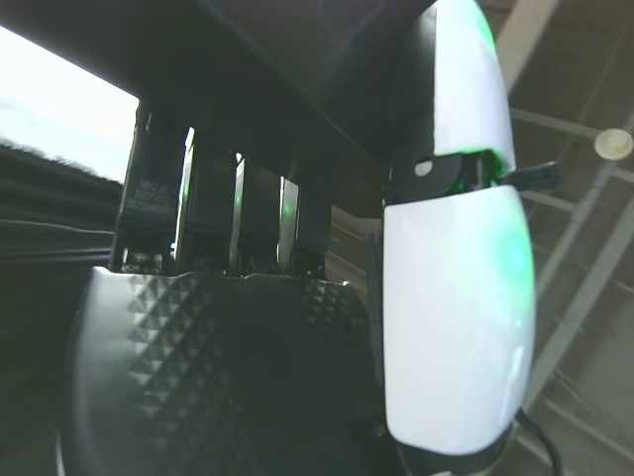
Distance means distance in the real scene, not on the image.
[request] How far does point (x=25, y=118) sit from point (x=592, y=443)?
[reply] 10.1 feet
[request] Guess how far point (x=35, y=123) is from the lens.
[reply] 1.2 feet
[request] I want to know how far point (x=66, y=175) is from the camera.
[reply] 1.3 feet
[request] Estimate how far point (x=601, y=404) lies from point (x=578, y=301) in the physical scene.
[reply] 2.4 feet
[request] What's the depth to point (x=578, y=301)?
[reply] 6.6 feet
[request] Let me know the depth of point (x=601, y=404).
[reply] 6.9 feet
